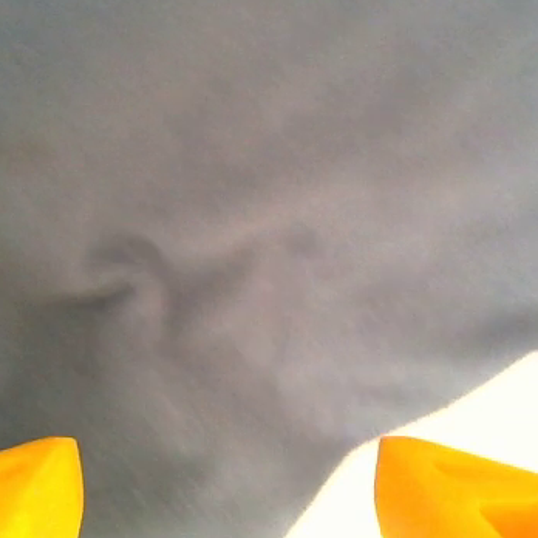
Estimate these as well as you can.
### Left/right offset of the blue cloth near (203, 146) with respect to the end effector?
0.5 centimeters to the left

